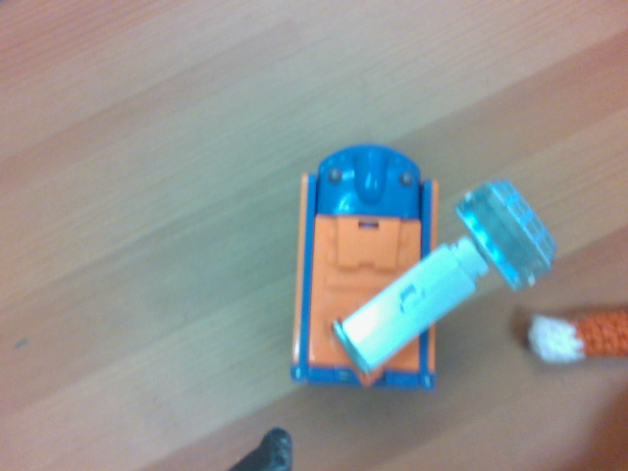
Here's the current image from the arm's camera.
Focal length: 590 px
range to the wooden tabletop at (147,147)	10 in
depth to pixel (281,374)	10 in
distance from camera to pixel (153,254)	10 in
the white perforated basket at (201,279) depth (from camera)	no white perforated basket in view
